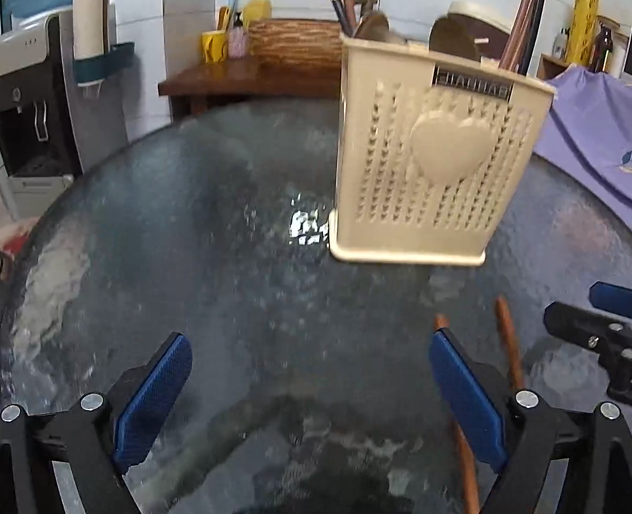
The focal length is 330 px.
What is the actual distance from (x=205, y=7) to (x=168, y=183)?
0.93m

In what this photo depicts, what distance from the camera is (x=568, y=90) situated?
71.8 cm

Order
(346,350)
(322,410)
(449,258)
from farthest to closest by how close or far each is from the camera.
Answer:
(449,258)
(346,350)
(322,410)

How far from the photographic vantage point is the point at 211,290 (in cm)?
22.0

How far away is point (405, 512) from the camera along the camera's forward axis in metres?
0.12

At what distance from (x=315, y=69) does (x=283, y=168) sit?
512 mm

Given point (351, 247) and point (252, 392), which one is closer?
point (252, 392)

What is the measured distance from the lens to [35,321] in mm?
176

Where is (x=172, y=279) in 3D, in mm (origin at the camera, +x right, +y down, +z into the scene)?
(-105, 17, 225)

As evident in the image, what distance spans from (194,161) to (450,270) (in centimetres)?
30.4

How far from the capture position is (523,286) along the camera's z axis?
240mm

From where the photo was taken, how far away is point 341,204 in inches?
8.77

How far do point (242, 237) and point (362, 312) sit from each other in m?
0.12

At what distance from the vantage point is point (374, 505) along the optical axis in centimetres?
12.4

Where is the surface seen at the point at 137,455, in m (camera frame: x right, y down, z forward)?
(-0.045, 0.051, 0.063)

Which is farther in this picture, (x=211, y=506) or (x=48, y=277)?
(x=48, y=277)

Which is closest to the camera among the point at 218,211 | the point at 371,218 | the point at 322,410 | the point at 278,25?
the point at 322,410

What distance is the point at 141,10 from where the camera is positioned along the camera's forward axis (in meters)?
0.60

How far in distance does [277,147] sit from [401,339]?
0.966 feet

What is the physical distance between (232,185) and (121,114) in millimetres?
760

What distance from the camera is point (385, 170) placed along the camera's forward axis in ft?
0.65

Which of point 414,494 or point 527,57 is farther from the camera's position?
point 527,57

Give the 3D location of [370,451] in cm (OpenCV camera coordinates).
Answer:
(2.8, 10.0, 14.7)
